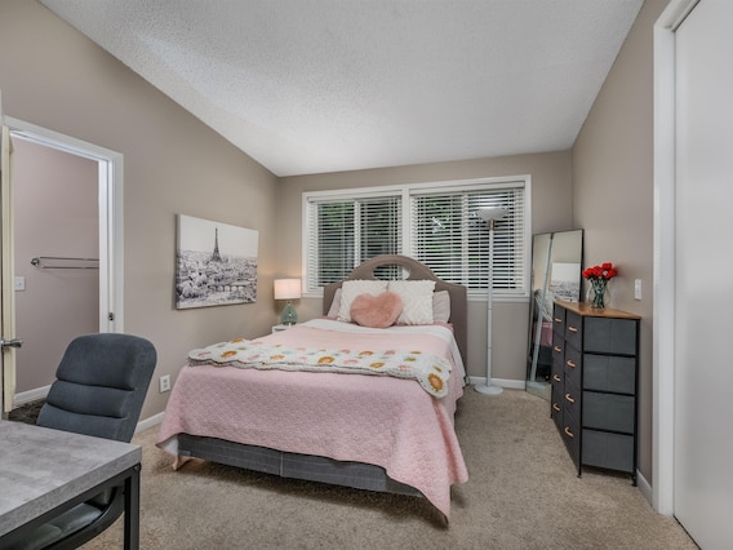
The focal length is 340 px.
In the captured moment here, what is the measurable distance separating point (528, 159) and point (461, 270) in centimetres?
138

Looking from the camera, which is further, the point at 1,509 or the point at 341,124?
the point at 341,124

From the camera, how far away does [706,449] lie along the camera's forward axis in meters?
1.38

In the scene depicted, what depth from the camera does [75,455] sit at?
0.87 m

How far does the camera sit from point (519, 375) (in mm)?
3591

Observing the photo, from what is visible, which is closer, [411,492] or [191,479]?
[411,492]

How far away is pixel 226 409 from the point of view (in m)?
1.97

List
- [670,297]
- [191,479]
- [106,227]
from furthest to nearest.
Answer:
1. [106,227]
2. [191,479]
3. [670,297]

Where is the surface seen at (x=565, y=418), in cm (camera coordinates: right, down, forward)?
(137, 99, 229)

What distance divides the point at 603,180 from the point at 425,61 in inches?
60.7

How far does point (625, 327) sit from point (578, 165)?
6.52 feet

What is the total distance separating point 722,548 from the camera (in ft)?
4.18

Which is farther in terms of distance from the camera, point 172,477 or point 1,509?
point 172,477

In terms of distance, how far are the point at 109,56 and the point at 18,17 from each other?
50 centimetres

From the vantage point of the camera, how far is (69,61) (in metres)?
2.29

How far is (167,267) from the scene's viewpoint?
2.96m

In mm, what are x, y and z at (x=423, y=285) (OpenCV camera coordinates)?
(612, 116, 3582)

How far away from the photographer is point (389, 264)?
4058 mm

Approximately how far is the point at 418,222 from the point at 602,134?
6.49 feet

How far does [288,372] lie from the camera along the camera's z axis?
1974 millimetres

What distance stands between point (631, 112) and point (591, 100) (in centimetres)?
81

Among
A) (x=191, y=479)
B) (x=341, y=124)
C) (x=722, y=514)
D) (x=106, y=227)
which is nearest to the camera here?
(x=722, y=514)

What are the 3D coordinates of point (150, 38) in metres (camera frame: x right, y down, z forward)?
(-1.39, -1.53, 2.28)
